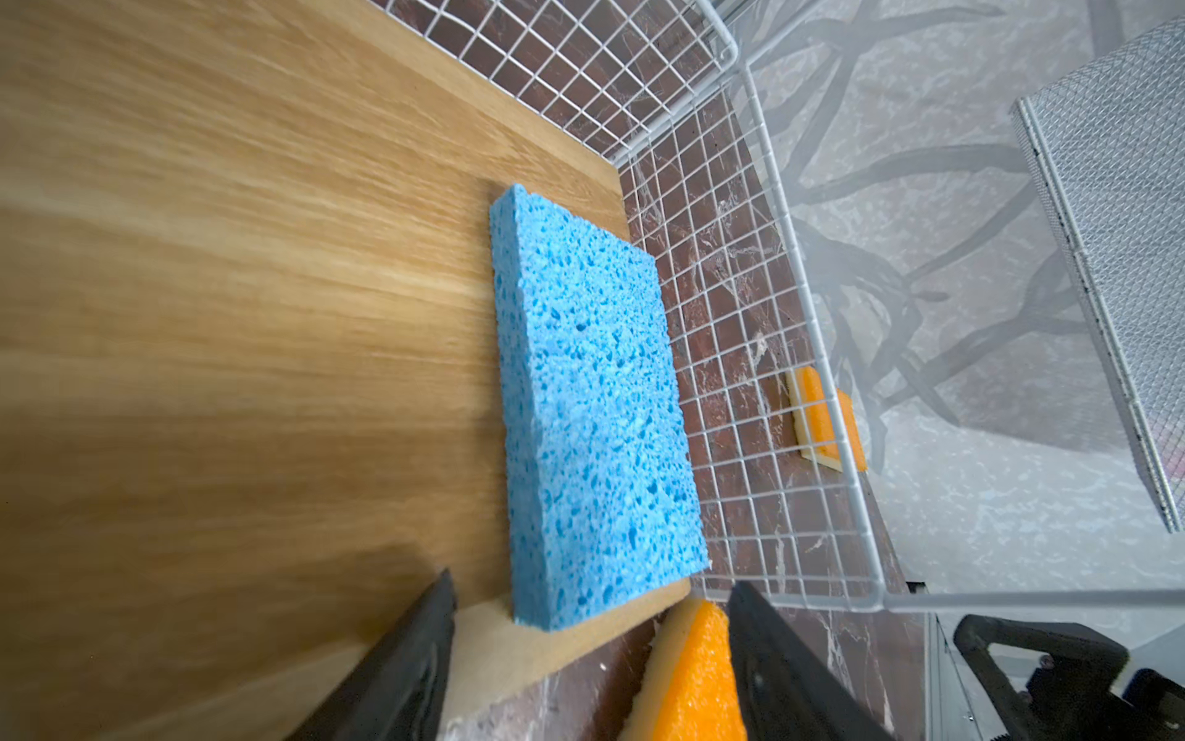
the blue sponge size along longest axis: 121 millimetres
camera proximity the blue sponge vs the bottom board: the bottom board
